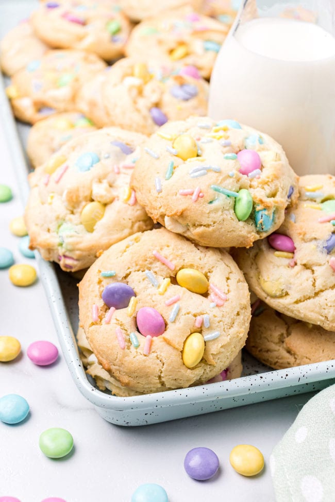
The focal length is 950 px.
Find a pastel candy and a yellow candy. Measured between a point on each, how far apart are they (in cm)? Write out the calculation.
Pastel candy: at (201, 463), depth ≈ 37.6 cm
Yellow candy: at (193, 350), depth ≈ 37.1 cm
Offset in the image plane ≈ 4.5 cm
Depth offset = 37.6 - 37.1 = 0.5 cm
Straight-line distance = √(offset in the image plane² + depth offset²) = √(4.5² + 0.5²) = 4.5 cm
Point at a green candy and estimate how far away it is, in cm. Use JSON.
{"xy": [55, 443], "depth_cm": 38.0}
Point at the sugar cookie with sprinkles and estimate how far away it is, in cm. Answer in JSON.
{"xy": [164, 311], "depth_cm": 38.0}
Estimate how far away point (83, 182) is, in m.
0.420
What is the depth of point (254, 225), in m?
0.390
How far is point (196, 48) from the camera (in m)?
0.561
